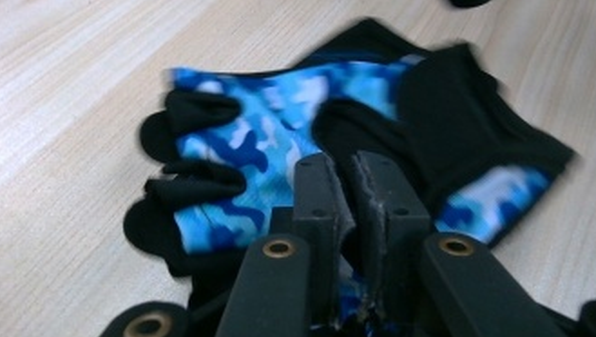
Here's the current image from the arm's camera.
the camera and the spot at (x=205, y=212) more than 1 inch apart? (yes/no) Yes.
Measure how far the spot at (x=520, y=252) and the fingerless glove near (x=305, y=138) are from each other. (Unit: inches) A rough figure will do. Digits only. 3
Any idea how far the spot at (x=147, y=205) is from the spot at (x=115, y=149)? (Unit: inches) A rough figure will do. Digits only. 3
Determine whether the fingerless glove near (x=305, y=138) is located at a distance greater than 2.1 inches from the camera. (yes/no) Yes.
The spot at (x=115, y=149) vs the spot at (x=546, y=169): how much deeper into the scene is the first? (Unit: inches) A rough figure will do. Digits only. 2
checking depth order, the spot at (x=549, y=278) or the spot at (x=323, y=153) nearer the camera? spot at (x=323, y=153)
